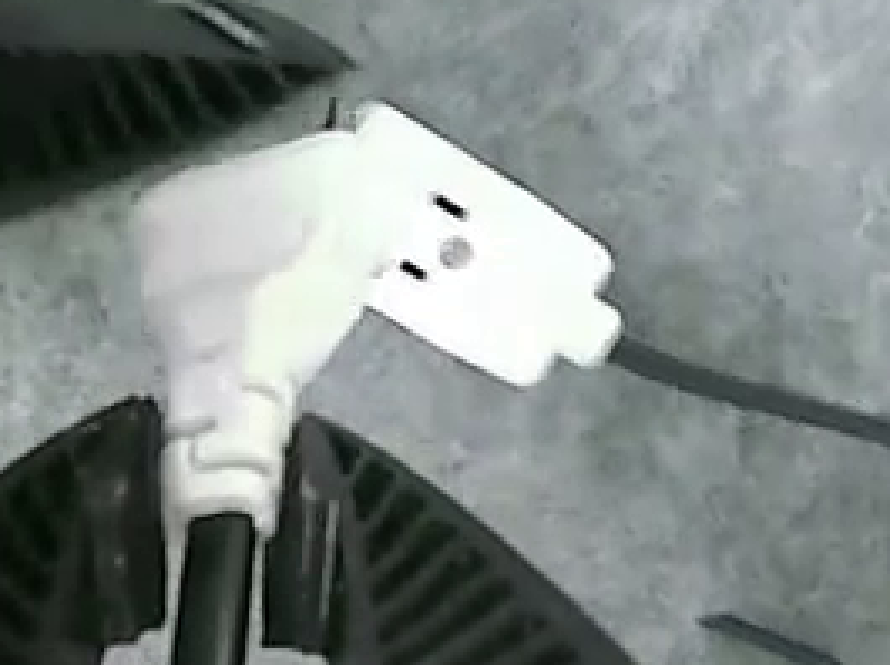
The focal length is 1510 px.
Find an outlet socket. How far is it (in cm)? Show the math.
Pixel: (498, 267)
Edge pixels: (416, 335), (512, 181)
Size in pixels = √((512 - 416)² + (335 - 181)²) = 181 px
True size ≈ 3.0 cm
Distance = focal length · true size / size in pixels = 1510 · 3.0 / 181 = 25.0 cm
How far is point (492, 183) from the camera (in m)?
0.249
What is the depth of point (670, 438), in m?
0.284
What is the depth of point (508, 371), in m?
0.256
